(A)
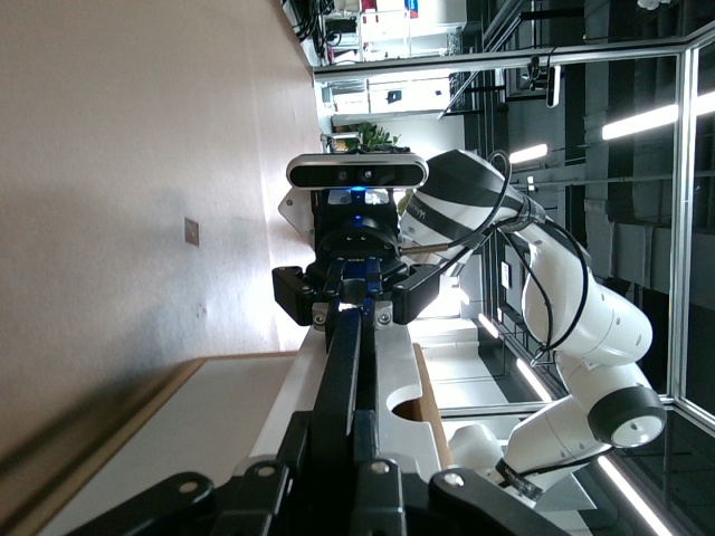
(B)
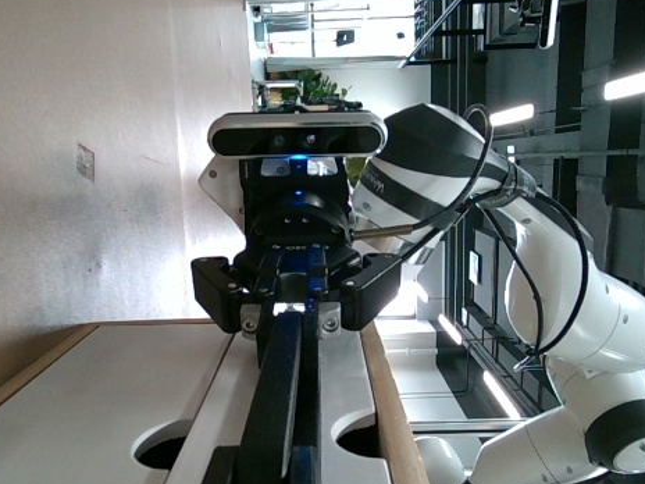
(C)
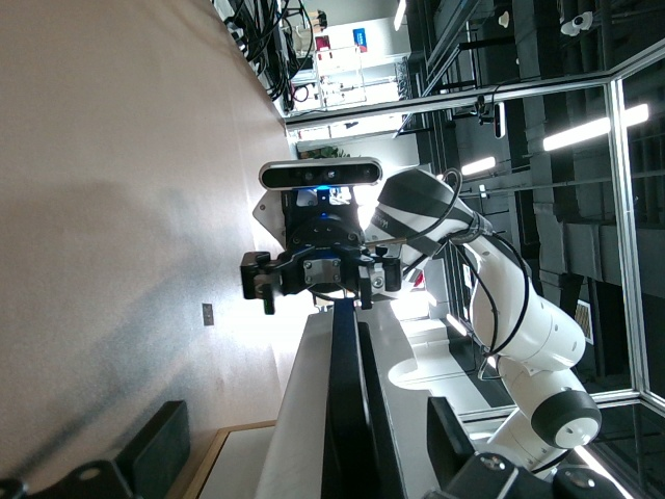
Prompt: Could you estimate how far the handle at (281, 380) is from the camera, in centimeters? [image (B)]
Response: The camera is 17.8cm from the handle at (281, 380).

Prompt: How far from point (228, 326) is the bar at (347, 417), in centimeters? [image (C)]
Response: Approximately 36.5cm.

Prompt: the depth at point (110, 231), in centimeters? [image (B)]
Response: Its depth is about 43.7cm.

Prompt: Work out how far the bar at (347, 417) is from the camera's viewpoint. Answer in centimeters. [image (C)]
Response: Somewhere near 15.3cm.

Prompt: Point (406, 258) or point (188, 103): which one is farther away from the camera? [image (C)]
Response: The farther one is point (406, 258).

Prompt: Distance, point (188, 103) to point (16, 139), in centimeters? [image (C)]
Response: Around 28.9cm.

